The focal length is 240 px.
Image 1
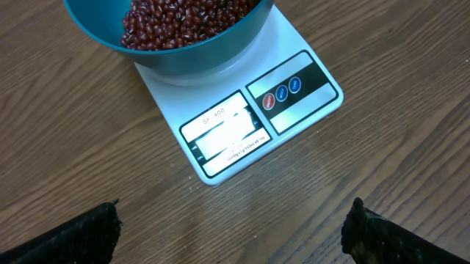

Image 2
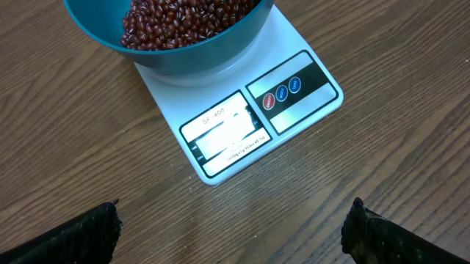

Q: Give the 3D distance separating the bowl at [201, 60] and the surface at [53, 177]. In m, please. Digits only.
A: 0.204
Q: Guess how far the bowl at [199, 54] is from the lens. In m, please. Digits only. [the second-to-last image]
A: 0.159
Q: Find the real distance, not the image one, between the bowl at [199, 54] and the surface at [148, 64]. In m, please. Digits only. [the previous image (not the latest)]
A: 0.039
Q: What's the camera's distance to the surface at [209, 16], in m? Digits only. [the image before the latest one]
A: 0.208
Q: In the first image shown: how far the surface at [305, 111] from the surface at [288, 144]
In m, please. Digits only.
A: 0.034
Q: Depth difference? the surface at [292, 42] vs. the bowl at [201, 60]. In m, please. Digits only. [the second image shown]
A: 0.057
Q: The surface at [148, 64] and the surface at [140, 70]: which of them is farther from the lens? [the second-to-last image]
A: surface at [140, 70]
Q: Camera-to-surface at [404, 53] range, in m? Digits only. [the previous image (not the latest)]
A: 0.234
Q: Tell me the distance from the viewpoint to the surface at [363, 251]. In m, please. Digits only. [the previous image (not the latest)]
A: 0.085
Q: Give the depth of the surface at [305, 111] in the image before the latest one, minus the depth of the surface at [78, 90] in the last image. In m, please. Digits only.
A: -0.049
